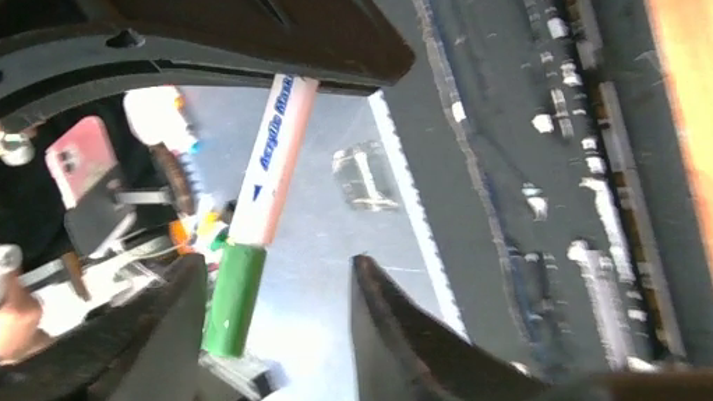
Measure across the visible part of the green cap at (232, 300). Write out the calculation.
Actual size ≈ 3.0 cm
Edge pixels: (220, 355), (246, 246)
Size in pixels = sqrt((246 - 220)^2 + (355 - 246)^2) = 112 px
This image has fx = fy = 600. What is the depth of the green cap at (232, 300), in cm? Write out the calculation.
Depth = focal length * actual size / size in pixels = 600 * 3.0 / 112 = 16.1 cm
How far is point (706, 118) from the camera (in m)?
0.20
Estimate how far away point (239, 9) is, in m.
0.16
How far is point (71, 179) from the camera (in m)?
0.63
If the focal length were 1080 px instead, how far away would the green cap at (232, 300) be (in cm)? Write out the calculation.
Depth = focal length * actual size / size in pixels = 1080 * 3.0 / 112 = 28.9 cm
